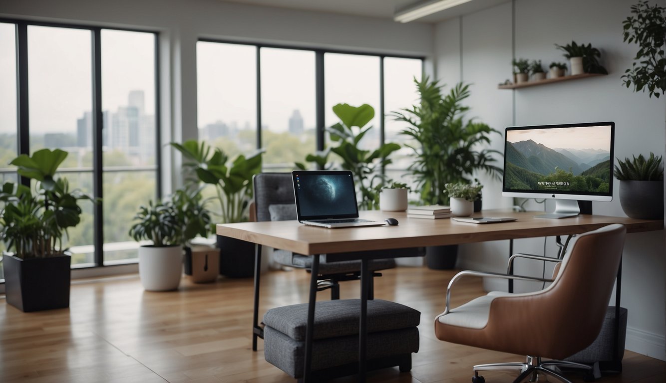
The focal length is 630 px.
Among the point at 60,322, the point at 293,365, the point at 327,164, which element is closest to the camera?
the point at 293,365

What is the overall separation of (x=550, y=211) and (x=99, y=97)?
4.18 m

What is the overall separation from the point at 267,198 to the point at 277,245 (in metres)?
1.70

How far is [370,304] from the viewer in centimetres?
319

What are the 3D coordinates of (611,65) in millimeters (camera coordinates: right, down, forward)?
(2178, -988, 4914)

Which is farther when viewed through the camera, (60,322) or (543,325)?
(60,322)

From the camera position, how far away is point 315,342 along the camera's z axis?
9.59 feet

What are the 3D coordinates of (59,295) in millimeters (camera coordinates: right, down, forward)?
(-2030, 777, 4672)

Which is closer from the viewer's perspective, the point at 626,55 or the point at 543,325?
the point at 543,325

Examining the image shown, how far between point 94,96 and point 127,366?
328cm

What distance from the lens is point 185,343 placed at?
12.4ft

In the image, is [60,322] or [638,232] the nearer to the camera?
[638,232]

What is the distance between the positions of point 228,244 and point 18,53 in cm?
247

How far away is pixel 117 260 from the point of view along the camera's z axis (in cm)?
599

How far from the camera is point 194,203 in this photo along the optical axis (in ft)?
18.2

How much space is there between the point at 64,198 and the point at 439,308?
2900 millimetres

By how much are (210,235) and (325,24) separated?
8.18 ft

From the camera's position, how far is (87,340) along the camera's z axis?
3.84 meters

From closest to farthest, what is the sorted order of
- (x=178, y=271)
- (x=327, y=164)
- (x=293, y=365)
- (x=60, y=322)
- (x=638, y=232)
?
1. (x=293, y=365)
2. (x=638, y=232)
3. (x=60, y=322)
4. (x=178, y=271)
5. (x=327, y=164)

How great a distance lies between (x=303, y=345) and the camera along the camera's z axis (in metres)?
2.89

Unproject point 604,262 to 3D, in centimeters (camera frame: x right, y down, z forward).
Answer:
(102, 27, 237)

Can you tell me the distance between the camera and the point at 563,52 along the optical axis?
5.43 m

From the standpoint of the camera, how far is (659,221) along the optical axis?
3.37 m
